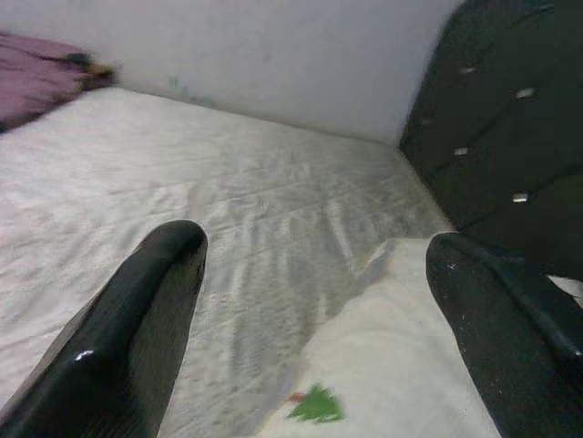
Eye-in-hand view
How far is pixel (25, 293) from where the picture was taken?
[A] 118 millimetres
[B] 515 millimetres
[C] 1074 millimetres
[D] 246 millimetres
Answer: [B]
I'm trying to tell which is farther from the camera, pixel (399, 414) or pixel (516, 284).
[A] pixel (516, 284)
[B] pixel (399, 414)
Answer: [B]
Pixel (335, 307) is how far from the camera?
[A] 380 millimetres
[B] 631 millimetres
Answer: [B]
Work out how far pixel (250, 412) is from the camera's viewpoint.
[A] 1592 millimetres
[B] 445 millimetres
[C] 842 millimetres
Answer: [B]
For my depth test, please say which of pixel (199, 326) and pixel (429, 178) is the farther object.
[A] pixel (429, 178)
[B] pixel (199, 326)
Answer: [A]
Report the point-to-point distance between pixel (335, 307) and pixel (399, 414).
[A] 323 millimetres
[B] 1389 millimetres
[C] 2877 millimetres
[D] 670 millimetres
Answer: [A]
